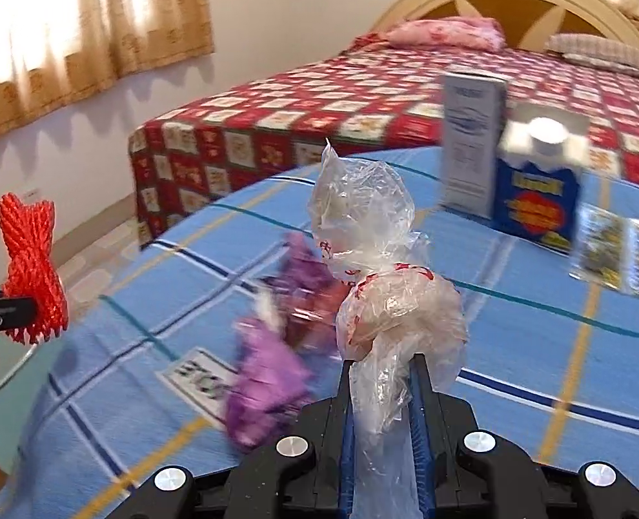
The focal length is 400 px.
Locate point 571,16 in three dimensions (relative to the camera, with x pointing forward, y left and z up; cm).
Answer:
(164.6, -139.0, 144.8)

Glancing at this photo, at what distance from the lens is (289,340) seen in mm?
194

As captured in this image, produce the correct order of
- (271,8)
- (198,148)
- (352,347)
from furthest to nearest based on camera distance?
(271,8) → (198,148) → (352,347)

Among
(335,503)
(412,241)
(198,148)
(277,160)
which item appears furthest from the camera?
(198,148)

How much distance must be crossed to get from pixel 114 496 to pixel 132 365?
0.09m

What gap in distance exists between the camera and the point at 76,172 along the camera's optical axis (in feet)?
5.36

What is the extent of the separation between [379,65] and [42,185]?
5.099 ft

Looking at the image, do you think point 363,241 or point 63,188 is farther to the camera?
point 63,188

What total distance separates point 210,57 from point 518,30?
6.042ft

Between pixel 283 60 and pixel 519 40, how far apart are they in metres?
1.61

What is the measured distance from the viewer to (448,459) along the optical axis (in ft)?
0.22

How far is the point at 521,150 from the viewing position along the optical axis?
10.93 inches

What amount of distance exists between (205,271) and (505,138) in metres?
0.27

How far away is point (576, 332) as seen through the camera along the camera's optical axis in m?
0.21

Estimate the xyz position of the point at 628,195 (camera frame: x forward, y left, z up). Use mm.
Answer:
(328, -325, 73)

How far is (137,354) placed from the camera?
0.24 meters

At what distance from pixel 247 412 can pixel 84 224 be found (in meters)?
1.96

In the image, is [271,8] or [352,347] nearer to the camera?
[352,347]

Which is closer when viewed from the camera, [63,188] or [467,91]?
[467,91]

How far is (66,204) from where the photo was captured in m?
1.63

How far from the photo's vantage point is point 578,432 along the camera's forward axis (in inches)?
6.08

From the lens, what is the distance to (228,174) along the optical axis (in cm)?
90.2

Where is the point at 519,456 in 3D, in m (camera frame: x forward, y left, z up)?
(0.062, -0.037, -0.038)
